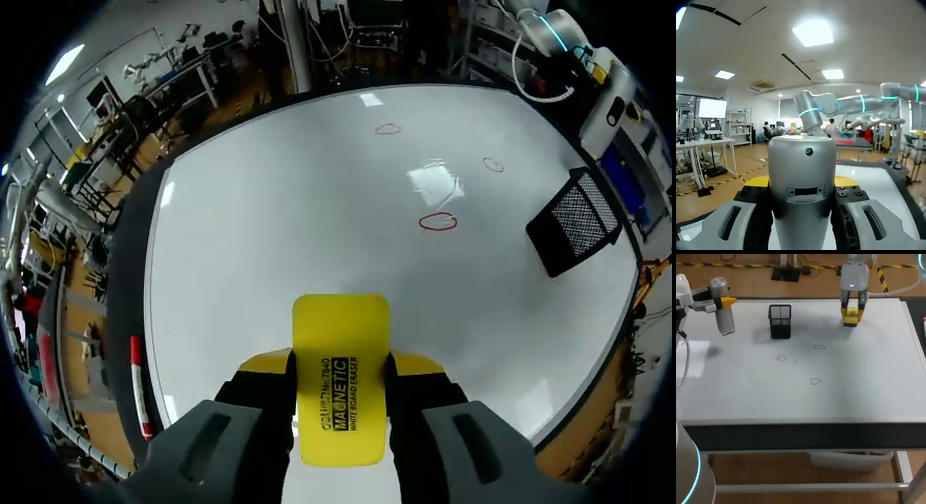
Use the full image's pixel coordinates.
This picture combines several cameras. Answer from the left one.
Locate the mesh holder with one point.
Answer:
(582, 221)

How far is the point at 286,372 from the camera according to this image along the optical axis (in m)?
0.08

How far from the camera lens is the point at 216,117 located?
1895 mm

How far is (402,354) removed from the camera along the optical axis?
9.4 centimetres

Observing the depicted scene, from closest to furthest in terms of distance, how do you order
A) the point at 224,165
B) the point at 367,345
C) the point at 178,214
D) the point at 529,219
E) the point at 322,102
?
the point at 367,345 → the point at 529,219 → the point at 178,214 → the point at 224,165 → the point at 322,102

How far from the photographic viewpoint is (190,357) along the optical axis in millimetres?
170

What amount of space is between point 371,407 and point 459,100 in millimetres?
489

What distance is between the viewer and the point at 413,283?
18.3 centimetres

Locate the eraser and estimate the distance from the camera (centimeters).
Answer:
[339,377], 9.1 centimeters

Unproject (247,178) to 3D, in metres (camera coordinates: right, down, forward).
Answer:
(-0.122, -0.102, 0.255)

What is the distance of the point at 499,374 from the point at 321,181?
0.27 m

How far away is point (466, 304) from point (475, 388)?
2.97 inches

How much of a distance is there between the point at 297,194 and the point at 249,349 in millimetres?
166

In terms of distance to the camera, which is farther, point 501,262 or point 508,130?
point 508,130

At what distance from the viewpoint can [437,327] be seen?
0.540 ft

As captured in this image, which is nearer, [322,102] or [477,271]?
[477,271]

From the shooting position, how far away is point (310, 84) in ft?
2.72

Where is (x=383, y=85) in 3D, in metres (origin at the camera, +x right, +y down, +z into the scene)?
(0.084, -0.339, 0.336)

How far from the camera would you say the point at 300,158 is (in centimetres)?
25.9
